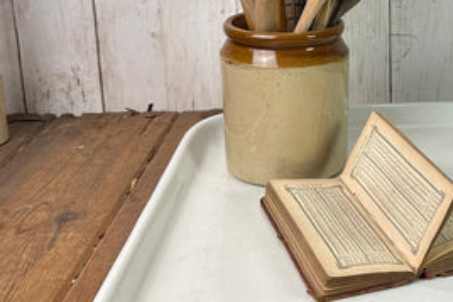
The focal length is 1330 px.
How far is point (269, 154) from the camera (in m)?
1.117
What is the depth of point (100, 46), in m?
1.360
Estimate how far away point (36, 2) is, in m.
1.341
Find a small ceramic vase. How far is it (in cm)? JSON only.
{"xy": [284, 102], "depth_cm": 110.0}
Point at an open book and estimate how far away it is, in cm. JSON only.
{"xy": [381, 220], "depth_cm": 101.4}
